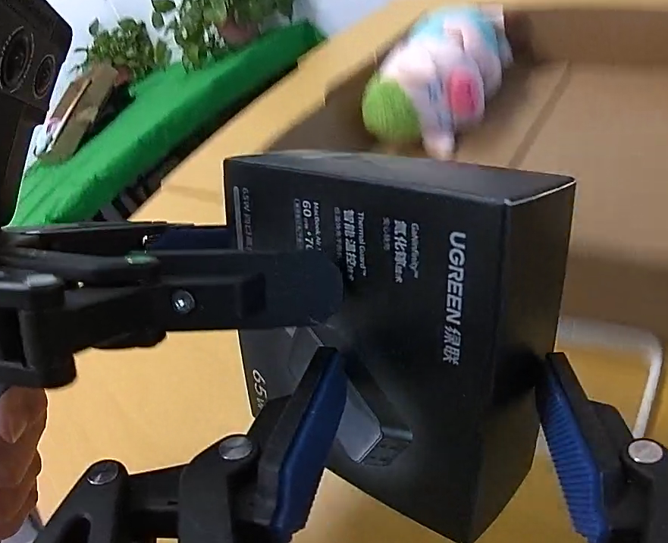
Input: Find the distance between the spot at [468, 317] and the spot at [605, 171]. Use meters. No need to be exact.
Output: 0.29 meters.
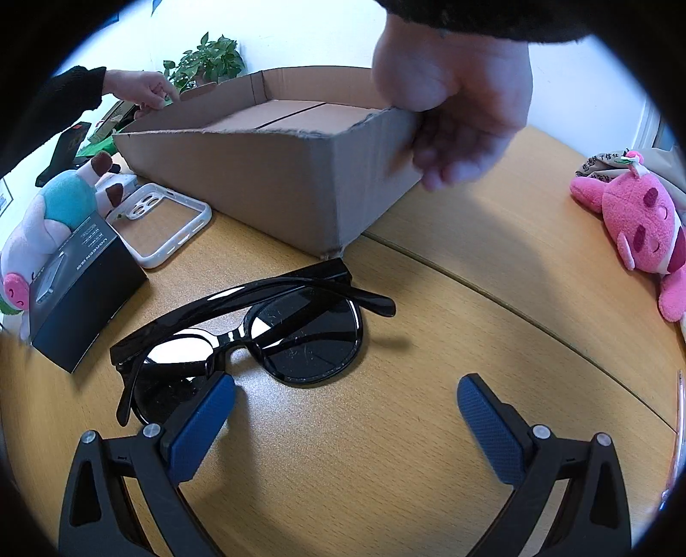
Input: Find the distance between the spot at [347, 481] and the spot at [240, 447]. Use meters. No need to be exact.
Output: 0.06 meters.
